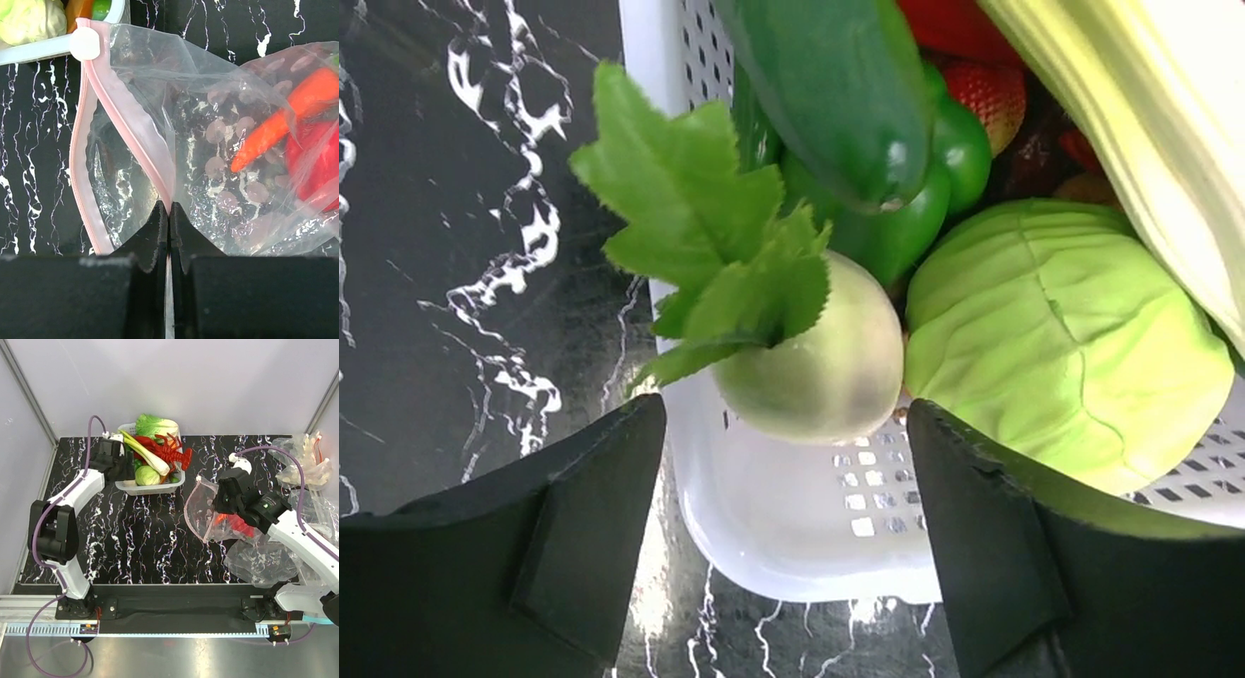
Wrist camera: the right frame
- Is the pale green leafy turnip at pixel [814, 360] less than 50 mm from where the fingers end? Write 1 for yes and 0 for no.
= 1
